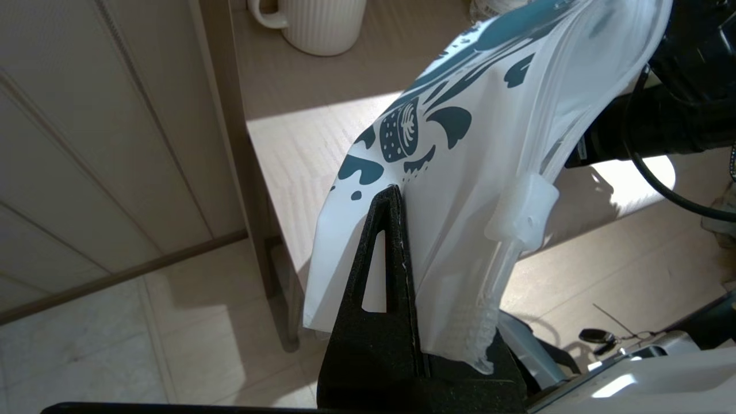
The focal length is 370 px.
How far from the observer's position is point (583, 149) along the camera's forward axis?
0.316 metres

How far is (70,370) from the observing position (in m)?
0.912

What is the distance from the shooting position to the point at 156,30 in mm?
434

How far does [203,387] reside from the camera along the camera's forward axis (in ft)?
3.106

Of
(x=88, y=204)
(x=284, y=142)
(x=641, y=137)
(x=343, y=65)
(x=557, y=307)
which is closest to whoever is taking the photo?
(x=641, y=137)

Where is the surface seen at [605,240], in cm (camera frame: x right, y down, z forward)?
(89.3, 10.2, 137.2)

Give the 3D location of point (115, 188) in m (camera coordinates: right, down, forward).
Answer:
(-0.446, -0.044, 0.660)

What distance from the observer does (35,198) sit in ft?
1.958

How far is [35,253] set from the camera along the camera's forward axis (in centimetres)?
73.1

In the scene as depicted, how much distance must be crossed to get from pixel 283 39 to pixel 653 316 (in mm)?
1517

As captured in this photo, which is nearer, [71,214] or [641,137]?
[641,137]

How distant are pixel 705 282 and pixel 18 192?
79.33 inches

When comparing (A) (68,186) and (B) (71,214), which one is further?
(B) (71,214)

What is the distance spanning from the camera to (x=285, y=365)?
1000mm

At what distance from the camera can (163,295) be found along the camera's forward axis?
1.009 metres

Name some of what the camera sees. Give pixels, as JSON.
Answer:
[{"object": "zip slider", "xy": [526, 210]}]

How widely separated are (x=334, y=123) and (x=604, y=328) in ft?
4.230

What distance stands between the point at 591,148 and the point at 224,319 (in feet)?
3.189
